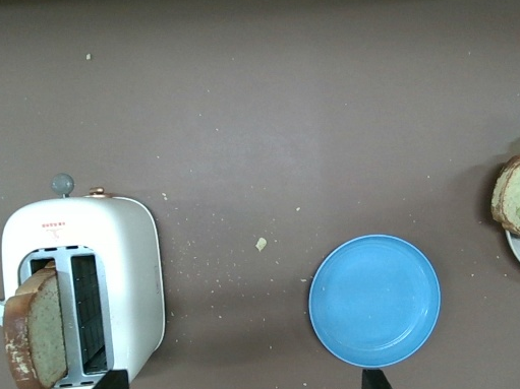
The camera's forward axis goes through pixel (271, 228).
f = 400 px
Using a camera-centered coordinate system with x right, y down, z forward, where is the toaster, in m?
-0.182, 0.009, 0.410
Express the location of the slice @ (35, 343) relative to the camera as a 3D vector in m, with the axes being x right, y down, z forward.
-0.213, 0.104, 0.351
